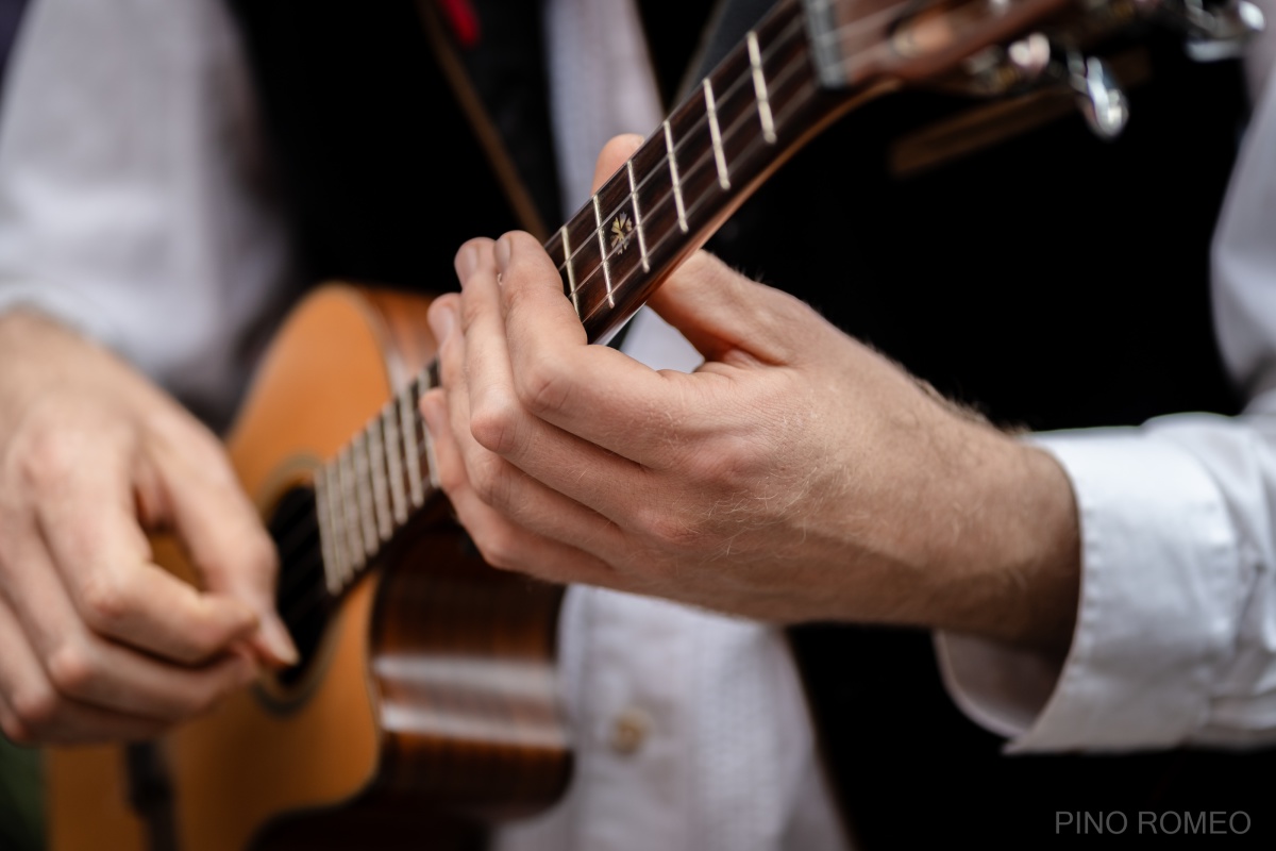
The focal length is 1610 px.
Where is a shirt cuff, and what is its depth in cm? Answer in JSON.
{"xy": [1118, 607], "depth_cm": 62.1}
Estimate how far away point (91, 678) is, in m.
0.69
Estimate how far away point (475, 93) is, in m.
0.77
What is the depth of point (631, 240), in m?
0.50
